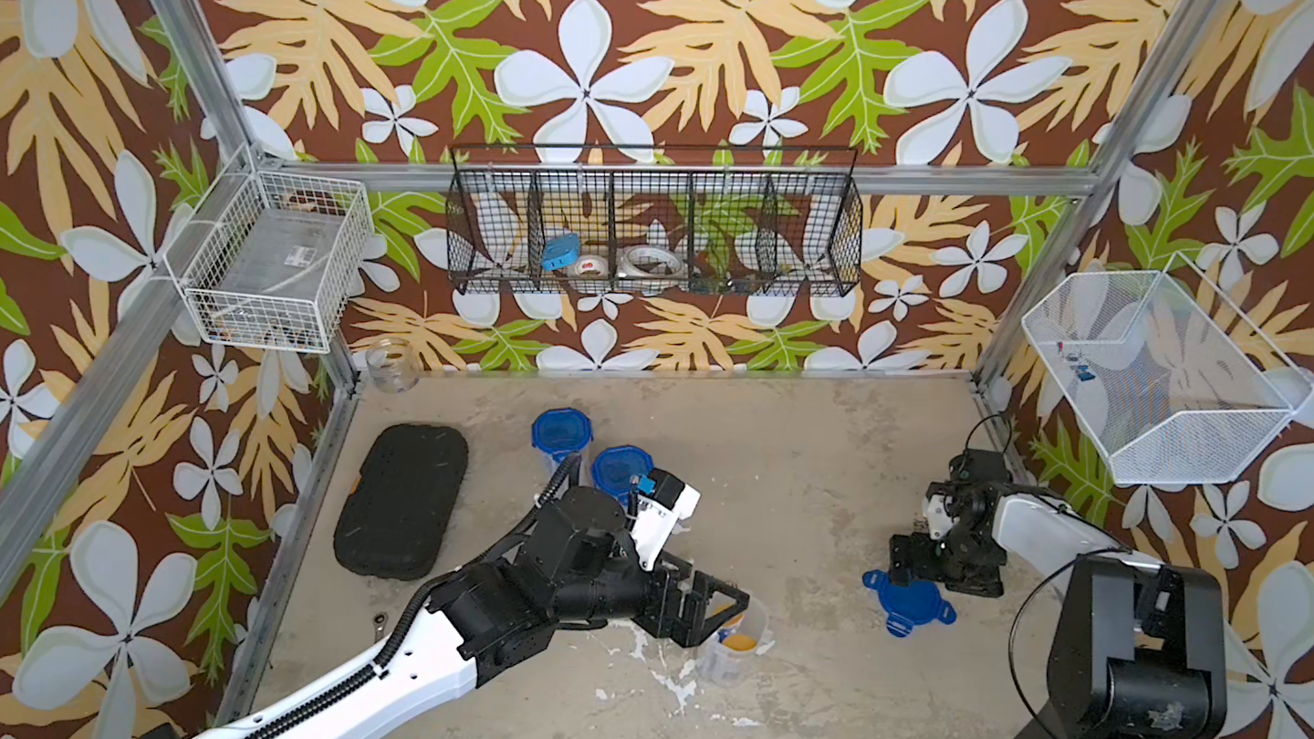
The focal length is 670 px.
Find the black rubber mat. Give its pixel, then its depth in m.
(393, 518), 0.964 m
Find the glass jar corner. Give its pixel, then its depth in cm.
(395, 366), 124.3 cm
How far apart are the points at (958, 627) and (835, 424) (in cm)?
38.7
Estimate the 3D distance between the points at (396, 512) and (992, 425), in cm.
104.7
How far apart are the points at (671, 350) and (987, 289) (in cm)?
54.7
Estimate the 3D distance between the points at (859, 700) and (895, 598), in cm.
16.2
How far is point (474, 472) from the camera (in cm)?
110.7
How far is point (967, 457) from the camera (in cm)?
81.1
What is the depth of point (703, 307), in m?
1.164
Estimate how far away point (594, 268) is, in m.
0.987
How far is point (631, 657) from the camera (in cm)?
90.7
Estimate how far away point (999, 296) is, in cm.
113.5
